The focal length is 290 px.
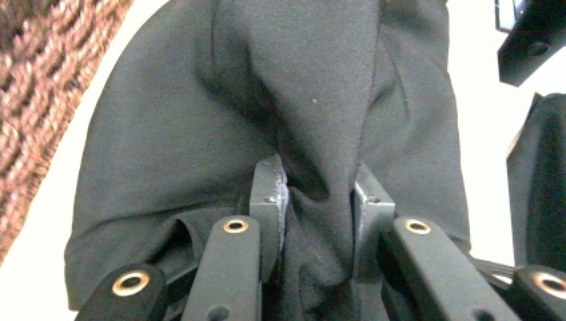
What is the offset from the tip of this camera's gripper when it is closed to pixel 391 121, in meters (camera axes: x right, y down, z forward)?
(0.045, -0.026, 0.033)

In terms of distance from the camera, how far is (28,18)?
0.390 feet

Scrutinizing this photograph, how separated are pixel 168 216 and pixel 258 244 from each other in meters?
0.051

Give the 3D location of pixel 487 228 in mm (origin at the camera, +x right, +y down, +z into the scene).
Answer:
(109, 36, 152)

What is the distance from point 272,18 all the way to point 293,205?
0.189ft

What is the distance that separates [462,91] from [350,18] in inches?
5.25

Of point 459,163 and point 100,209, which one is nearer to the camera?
point 100,209

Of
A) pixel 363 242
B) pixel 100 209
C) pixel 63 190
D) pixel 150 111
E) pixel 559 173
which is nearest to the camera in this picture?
pixel 363 242

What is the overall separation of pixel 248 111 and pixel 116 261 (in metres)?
0.067

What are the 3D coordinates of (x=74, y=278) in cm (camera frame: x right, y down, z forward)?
(-7.0, 4.0, 9.7)

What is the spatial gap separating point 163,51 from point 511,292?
0.147 meters

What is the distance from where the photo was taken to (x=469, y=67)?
189 mm

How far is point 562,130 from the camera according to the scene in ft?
0.699

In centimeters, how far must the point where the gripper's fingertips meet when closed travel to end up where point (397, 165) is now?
4.9

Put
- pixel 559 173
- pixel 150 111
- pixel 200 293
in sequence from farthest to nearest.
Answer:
pixel 559 173
pixel 150 111
pixel 200 293

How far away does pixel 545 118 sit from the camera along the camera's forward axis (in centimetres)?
22.7

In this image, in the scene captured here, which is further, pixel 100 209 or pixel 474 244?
pixel 474 244

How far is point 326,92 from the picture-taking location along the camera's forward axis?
0.082m

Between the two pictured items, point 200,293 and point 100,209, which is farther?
point 100,209

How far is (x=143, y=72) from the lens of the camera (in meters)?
0.128

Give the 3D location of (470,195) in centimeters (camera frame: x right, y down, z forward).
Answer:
(10.4, 2.0, 15.7)

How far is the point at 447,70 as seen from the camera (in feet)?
0.613

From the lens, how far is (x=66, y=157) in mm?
150

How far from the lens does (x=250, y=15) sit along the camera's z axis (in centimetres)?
8.7

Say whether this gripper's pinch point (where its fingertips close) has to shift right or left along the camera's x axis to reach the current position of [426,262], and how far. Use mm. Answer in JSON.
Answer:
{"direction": "right", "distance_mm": 18}

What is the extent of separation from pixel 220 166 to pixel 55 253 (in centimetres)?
9.6

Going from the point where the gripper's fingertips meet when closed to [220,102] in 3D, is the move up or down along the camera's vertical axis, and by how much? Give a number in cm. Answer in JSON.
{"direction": "up", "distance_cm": 3.0}
